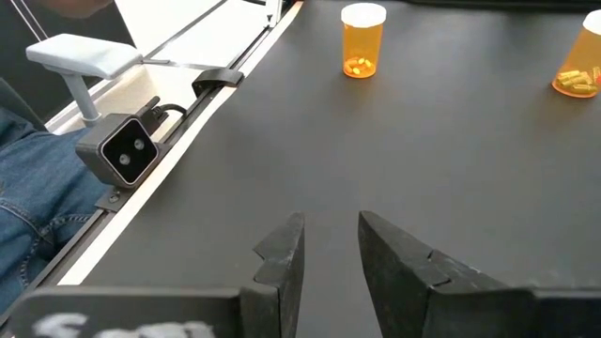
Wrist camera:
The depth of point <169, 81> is 194.6cm.
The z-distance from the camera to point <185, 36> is 238.6cm.
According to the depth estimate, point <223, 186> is 25.3cm from the camera.
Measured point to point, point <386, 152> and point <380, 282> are 19.4cm apart.
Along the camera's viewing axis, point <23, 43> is 147.4cm out.
